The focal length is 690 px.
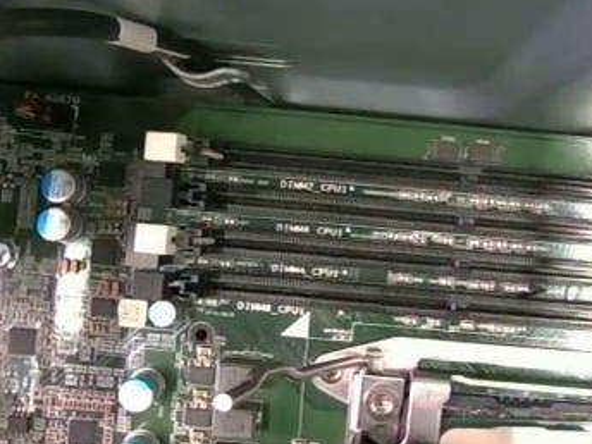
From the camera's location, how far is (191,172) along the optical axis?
0.160 m

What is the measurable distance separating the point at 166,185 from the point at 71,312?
0.044m

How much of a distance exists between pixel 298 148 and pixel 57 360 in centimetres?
7.8

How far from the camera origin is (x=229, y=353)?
168 mm

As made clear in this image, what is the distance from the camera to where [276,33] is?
0.123 m

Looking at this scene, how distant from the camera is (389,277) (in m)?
0.164

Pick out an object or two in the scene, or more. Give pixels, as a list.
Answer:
- thin wire lever [279,370]

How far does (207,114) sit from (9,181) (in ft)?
0.167

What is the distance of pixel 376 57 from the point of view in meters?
0.132

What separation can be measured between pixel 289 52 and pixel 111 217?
0.064m

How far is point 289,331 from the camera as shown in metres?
0.167

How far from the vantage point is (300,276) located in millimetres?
166

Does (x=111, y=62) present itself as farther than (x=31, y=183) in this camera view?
No

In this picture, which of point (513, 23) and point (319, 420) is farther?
point (319, 420)

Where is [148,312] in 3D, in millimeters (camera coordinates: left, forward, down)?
(34, 161, 21)

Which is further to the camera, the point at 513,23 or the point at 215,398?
the point at 215,398

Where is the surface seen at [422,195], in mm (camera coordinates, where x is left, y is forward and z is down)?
(-31, 163, -6)

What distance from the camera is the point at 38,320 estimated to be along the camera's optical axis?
0.171 m
